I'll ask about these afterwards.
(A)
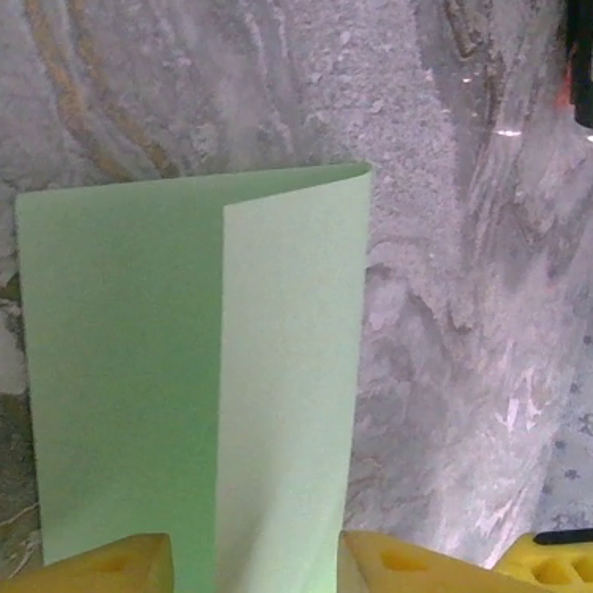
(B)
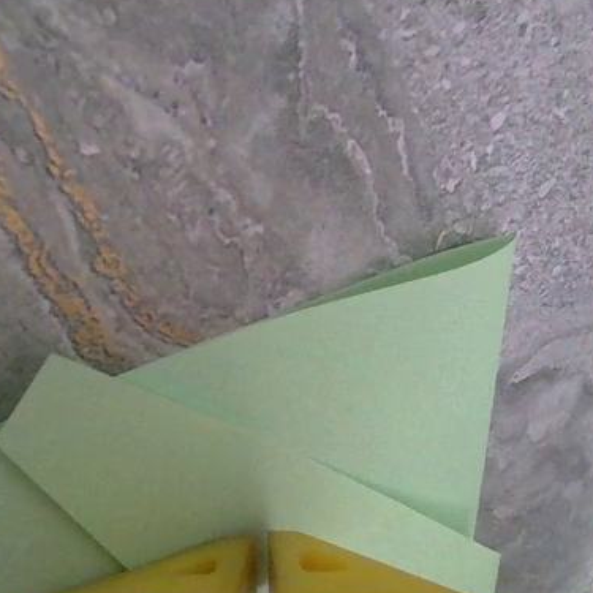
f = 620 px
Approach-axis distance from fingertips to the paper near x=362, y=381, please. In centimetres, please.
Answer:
1.4 cm
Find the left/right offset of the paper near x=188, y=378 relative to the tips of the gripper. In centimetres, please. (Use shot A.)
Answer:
left: 0.9 cm
